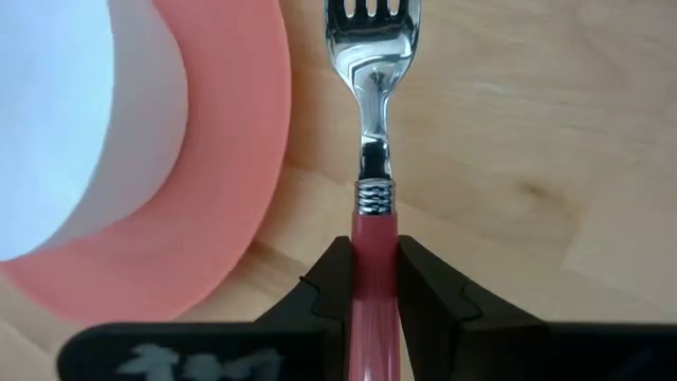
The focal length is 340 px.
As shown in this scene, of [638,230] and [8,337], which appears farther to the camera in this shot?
[8,337]

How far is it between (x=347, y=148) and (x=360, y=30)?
0.074m

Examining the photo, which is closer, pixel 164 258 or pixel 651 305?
pixel 651 305

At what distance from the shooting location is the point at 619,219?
0.441 feet

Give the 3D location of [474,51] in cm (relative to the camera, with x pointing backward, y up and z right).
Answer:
(-14.7, 6.1, 5.8)

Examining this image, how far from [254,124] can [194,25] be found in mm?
65

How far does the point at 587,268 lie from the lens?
0.138 meters

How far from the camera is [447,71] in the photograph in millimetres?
150

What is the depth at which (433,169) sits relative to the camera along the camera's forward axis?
0.153m

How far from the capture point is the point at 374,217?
94mm

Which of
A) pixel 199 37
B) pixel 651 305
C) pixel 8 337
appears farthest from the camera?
pixel 8 337

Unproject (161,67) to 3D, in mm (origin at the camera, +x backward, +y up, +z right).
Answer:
(-164, 60, -86)

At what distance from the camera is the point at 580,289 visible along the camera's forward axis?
0.139 meters

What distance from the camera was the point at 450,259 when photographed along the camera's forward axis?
0.501 feet

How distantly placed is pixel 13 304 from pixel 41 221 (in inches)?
5.77

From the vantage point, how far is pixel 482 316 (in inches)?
2.30

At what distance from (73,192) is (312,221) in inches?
3.99

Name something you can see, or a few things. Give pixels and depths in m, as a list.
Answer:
- fork (372, 116): 0.096 m
- plate (238, 159): 0.177 m
